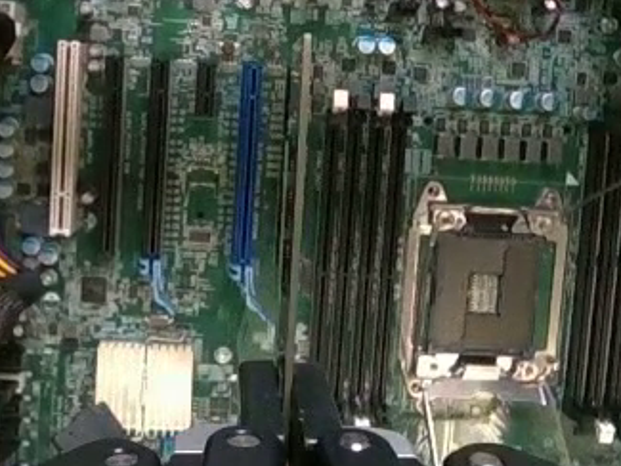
### Depth estimate for the spot at pixel (138, 176), please.
a) 23.1 cm b) 10.8 cm c) 15.8 cm d) 33.8 cm
d) 33.8 cm

### Depth estimate for the motherboard at (182, 161), please.
a) 19.6 cm b) 59.0 cm c) 34.0 cm d) 11.3 cm
c) 34.0 cm

### Depth estimate for the spot at pixel (96, 264), please.
a) 13.2 cm b) 34.0 cm c) 21.2 cm d) 8.3 cm
b) 34.0 cm

### Depth estimate for the spot at pixel (69, 251), please.
a) 53.9 cm b) 33.7 cm
b) 33.7 cm

### Depth estimate for the spot at pixel (427, 157), please.
a) 35.8 cm b) 23.7 cm c) 15.6 cm
a) 35.8 cm

### Depth estimate for the spot at pixel (350, 266), please.
a) 18.9 cm b) 10.0 cm c) 35.9 cm d) 5.3 cm
c) 35.9 cm

### Let me check the distance from the motherboard at (182, 161) to the spot at pixel (492, 373).
a) 17.9 cm b) 11.5 cm
a) 17.9 cm

### Find the depth of the spot at pixel (492, 373).
a) 37.7 cm b) 19.3 cm
a) 37.7 cm

